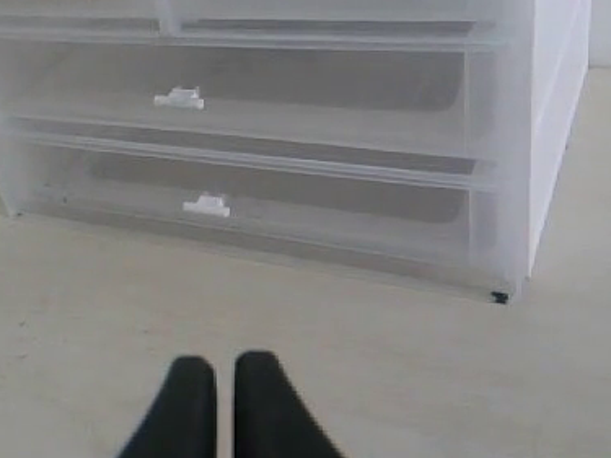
| front-most of the spot at (111, 290), the spot at (553, 36) | The spot at (553, 36). |
| d(the spot at (316, 131), the spot at (553, 36)) | 12 centimetres. |
| depth to the spot at (426, 313) | 43 centimetres. |
| measured depth of the spot at (525, 74) | 36 centimetres. |
| measured distance the spot at (20, 390) to the spot at (426, 313) | 22 centimetres. |
| sensor-to-spot at (487, 83) distance | 37 centimetres. |
| the spot at (20, 390) distance to camera | 42 centimetres. |
